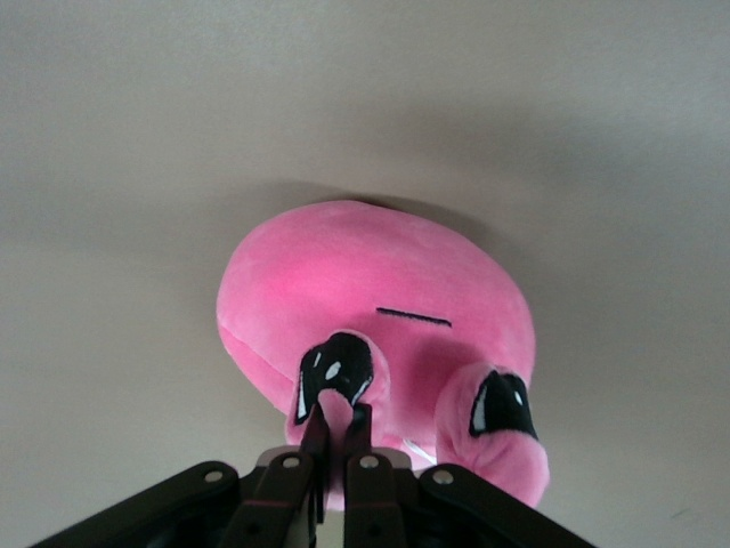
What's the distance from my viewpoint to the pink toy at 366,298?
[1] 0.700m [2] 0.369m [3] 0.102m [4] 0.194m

4

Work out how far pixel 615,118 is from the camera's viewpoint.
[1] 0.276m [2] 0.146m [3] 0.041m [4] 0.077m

1

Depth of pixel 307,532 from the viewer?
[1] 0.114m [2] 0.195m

1

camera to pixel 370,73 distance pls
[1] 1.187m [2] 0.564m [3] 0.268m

3

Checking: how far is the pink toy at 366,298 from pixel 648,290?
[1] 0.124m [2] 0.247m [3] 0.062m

2

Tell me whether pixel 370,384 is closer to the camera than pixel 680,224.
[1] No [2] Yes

2

